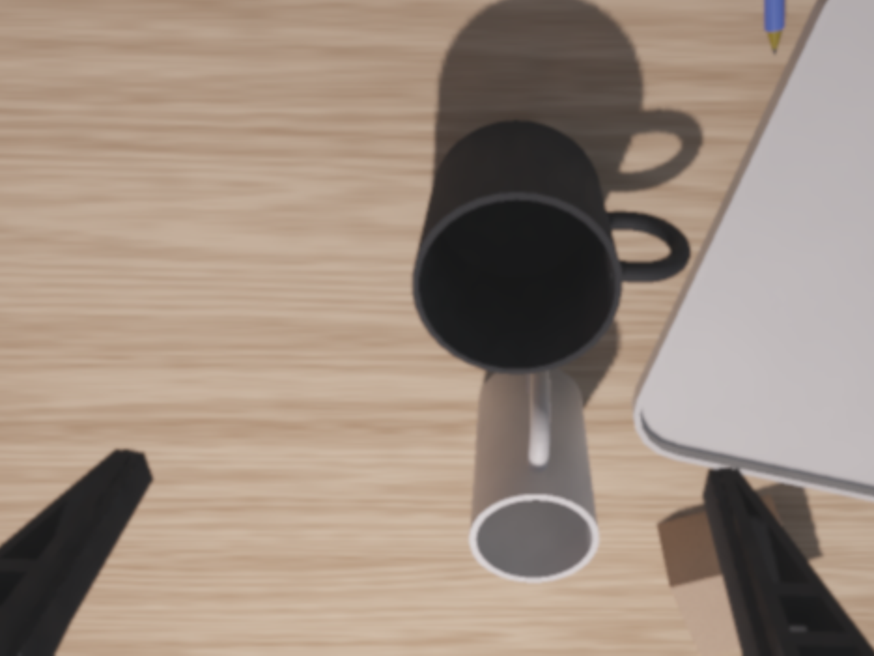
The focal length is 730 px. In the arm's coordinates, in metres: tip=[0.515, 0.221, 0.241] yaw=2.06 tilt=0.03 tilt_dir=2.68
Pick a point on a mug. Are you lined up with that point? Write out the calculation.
Mug: pixel (525, 253)
Spot straight below the gripper: (478, 93)
Offset right in the image ~ 0.025 m
Offset up in the image ~ -0.085 m
Image right, in the arm's axes = (cos(yaw), sin(yaw)) = (cos(2.06), sin(2.06)) = (-0.470, 0.883)
Image up, in the arm's axes = (-sin(yaw), cos(yaw)) = (-0.883, -0.470)
Move = offset right * image right + offset up * image up = 0.025 * (-0.470, 0.883) + (-0.085) * (-0.883, -0.470) = (0.063, 0.062) m
Target = tip + move = (0.515, 0.221) + (0.063, 0.062) = (0.578, 0.283) m
Distance to move = sqrt(0.063**2 + 0.062**2) = 0.088 m
Lined up (within 0.02 m)? 0.088 >= 0.02, so no
